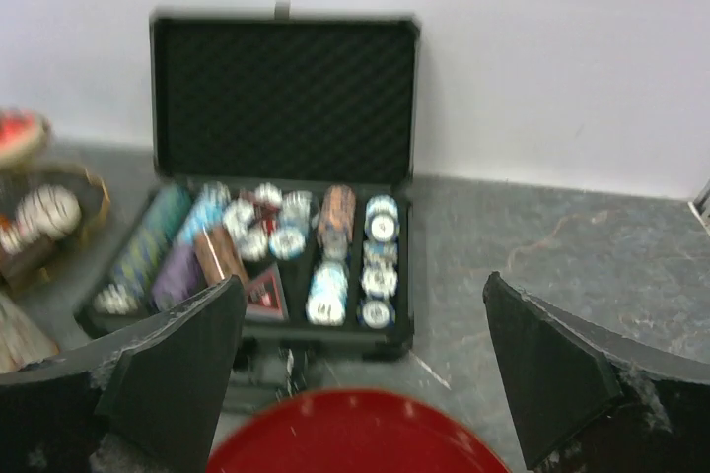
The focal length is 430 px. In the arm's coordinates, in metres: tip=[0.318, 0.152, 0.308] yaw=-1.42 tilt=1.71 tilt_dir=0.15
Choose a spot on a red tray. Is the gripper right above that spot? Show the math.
Red tray: at (354, 431)
Spot straight below the gripper: below the picture
Gap right in the picture ≈ -0.020 m
Gap up in the picture ≈ 0.065 m
Picture right, in the arm's axes = (cos(yaw), sin(yaw)) = (cos(-1.42), sin(-1.42)) = (0.150, -0.989)
Picture up, in the arm's axes = (-sin(yaw), cos(yaw)) = (0.989, 0.150)
Move = gap right * picture right + gap up * picture up = -0.020 * (0.150, -0.989) + 0.065 * (0.989, 0.150) = (0.061, 0.030) m
Goal = tip + move = (0.318, 0.152) + (0.061, 0.030) = (0.379, 0.182) m
Distance to move = sqrt(0.061^2 + 0.030^2) = 0.068 m
Lined up (within 0.02 m)? 0.068 >= 0.02, so no
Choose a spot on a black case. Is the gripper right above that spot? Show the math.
Black case: at (285, 93)
Spot straight below the gripper: below the picture
Gap right in the picture ≈ -0.107 m
Gap up in the picture ≈ 0.422 m
Picture right, in the arm's axes = (cos(yaw), sin(yaw)) = (cos(-1.42), sin(-1.42)) = (0.150, -0.989)
Picture up, in the arm's axes = (-sin(yaw), cos(yaw)) = (0.989, 0.150)
Move = gap right * picture right + gap up * picture up = -0.107 * (0.150, -0.989) + 0.422 * (0.989, 0.150) = (0.401, 0.169) m
Goal = tip + move = (0.318, 0.152) + (0.401, 0.169) = (0.719, 0.321) m
Distance to move = sqrt(0.401^2 + 0.169^2) = 0.435 m
Lined up (within 0.02 m)? 0.435 >= 0.02, so no
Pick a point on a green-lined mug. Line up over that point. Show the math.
Green-lined mug: at (0, 342)
Spot straight below the gripper: below the picture
Gap right in the picture ≈ -0.316 m
Gap up in the picture ≈ 0.105 m
Picture right, in the arm's axes = (cos(yaw), sin(yaw)) = (cos(-1.42), sin(-1.42)) = (0.150, -0.989)
Picture up, in the arm's axes = (-sin(yaw), cos(yaw)) = (0.989, 0.150)
Move = gap right * picture right + gap up * picture up = -0.316 * (0.150, -0.989) + 0.105 * (0.989, 0.150) = (0.056, 0.328) m
Goal = tip + move = (0.318, 0.152) + (0.056, 0.328) = (0.374, 0.480) m
Distance to move = sqrt(0.056^2 + 0.328^2) = 0.333 m
Lined up already (within 0.02 m)? 0.333 >= 0.02, so no
